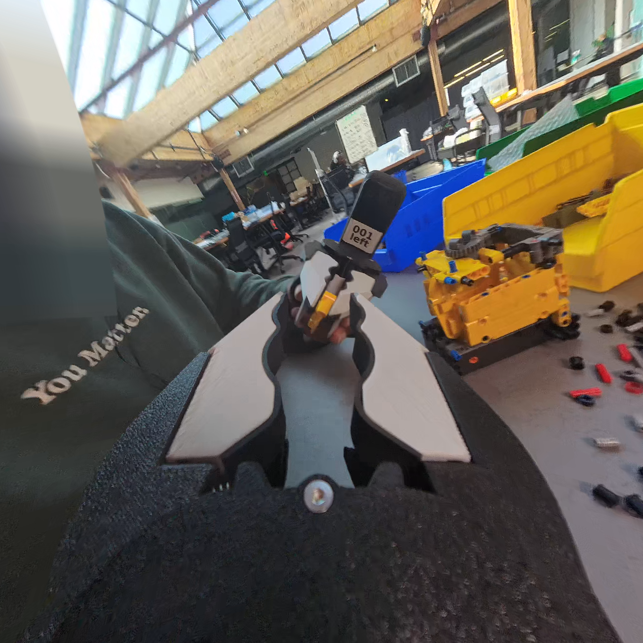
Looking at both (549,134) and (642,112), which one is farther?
(549,134)

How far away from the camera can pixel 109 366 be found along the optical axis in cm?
23.9

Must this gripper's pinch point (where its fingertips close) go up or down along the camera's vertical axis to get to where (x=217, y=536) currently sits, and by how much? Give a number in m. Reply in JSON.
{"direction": "down", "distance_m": 0.051}

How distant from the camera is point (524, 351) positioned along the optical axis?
235 millimetres

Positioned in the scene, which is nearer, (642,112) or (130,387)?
(130,387)

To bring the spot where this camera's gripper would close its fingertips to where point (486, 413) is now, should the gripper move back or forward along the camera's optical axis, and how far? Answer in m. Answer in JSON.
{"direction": "back", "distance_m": 0.080}

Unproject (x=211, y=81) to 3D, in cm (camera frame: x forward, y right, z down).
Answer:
(425.4, -173.5, -378.4)

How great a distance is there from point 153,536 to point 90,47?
6816 millimetres

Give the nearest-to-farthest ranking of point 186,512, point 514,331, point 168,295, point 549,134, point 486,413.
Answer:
point 186,512 → point 486,413 → point 514,331 → point 168,295 → point 549,134

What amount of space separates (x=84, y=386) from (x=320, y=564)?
0.860 ft

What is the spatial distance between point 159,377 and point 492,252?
1.044 feet

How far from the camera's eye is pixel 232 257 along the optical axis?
146.74 inches

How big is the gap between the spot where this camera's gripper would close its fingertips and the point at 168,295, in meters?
0.268

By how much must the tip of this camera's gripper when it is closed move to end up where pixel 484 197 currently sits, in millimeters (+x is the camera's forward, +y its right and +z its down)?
(244, 239, -168)

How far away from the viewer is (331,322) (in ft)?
0.805

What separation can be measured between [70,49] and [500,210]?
6539mm

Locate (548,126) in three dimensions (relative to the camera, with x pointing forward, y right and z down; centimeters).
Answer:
(47.4, 39.8, -34.3)

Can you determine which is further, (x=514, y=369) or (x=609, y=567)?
(x=514, y=369)

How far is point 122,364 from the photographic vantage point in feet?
0.817

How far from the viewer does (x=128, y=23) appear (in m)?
4.183

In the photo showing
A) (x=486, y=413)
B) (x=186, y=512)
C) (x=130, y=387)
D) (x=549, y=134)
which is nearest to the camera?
(x=186, y=512)

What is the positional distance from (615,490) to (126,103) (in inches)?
290.24

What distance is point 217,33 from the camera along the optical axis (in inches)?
191.16

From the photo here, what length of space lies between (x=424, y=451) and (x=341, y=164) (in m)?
4.386

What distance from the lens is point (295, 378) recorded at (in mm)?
348

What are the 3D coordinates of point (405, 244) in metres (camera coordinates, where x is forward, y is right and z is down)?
(0.481, 0.150, -0.138)

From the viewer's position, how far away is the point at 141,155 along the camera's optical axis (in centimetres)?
489.5
